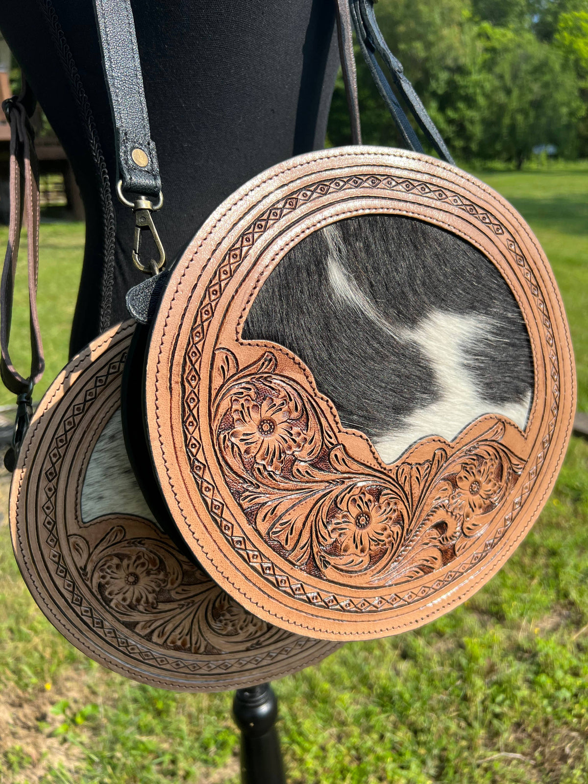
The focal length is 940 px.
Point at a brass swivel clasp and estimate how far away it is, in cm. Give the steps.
Pixel: (143, 224)
Edges: (121, 181), (154, 274)
Apparent size = sqrt((154 - 121)**2 + (274 - 181)**2) = 99 px
Physical size ~ 4.6 cm
Depth = focal length * physical size / apparent size = 940 * 4.6 / 99 = 43.7 cm
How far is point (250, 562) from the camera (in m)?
0.446
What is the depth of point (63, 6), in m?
0.463
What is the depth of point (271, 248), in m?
0.444
